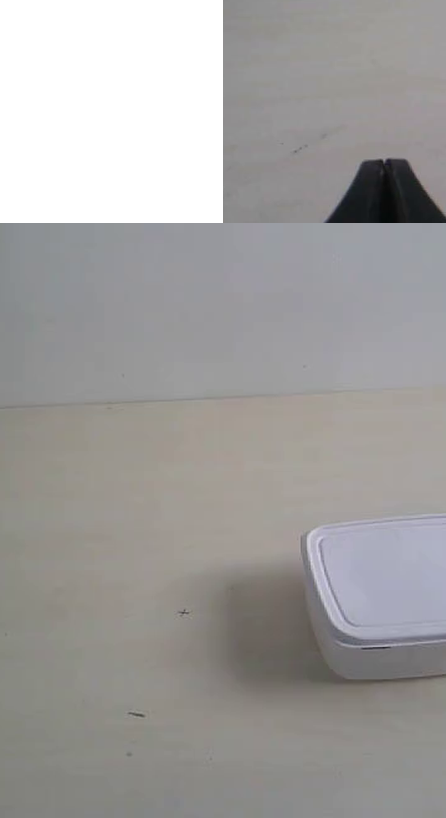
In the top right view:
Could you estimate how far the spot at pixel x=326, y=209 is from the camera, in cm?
31.6 cm
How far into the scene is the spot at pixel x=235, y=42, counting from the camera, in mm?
516 mm
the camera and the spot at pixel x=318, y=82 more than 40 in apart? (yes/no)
No
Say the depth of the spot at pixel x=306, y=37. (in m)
0.514 m
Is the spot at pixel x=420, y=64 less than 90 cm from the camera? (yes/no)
Yes
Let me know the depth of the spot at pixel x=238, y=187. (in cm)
34.1 cm
